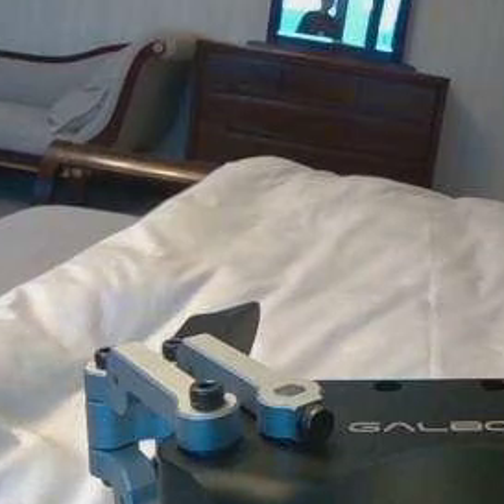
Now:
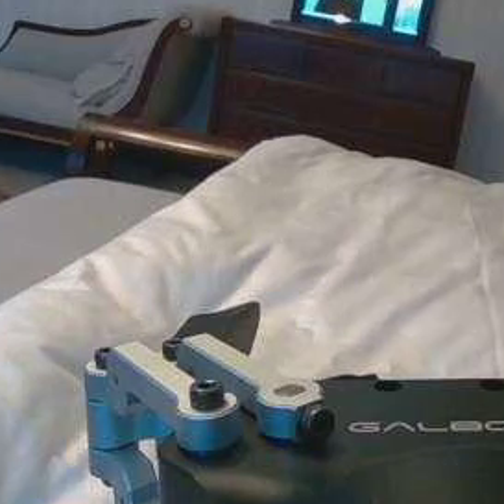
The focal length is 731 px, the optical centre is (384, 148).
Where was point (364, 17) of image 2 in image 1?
[346, 35]
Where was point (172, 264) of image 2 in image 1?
[109, 291]
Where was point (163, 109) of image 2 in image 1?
[139, 134]
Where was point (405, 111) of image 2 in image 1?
[381, 128]
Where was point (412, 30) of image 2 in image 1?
[388, 47]
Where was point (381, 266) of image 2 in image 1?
[327, 285]
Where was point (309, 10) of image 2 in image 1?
[287, 30]
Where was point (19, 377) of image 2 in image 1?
out of view
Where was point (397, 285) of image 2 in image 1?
[341, 303]
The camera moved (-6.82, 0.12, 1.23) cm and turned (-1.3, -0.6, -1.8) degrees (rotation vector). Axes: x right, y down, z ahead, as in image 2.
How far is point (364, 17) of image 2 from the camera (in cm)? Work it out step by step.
Same point in image 1: (346, 35)
Lens distortion: small
Without the rotation = (346, 35) rotated by (1.3, 0.6, 1.8) degrees = (357, 17)
Parallax in x = 357 - 364 = -7 px, too small to triangulate
Estimated depth ≈ 372.1 cm
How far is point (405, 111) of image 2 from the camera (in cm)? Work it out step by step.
Same point in image 1: (381, 128)
Lens distortion: small
Without the rotation = (381, 128) rotated by (1.3, 0.6, 1.8) degrees = (390, 111)
Parallax in x = 390 - 405 = -15 px
Pixels from centre = 390 - 384 = 6 px
Depth = (focal length * move right - pixels from centre * move ahead) / parallax = (731 * (-6.82) - 6 * 1.23) / (-15) = (-4985.42 - 7.38) / (-15) = -4992.8 / (-15) = 332.9 cm
